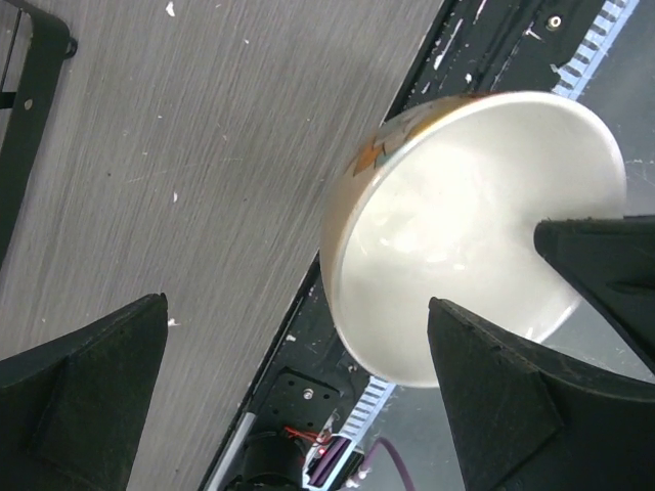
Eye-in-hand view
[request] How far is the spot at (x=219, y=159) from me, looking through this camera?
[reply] 14.9 inches
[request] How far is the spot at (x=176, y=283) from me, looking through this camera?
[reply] 16.4 inches
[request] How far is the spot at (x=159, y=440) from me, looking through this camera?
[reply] 18.9 inches
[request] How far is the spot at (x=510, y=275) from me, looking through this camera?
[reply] 7.7 inches
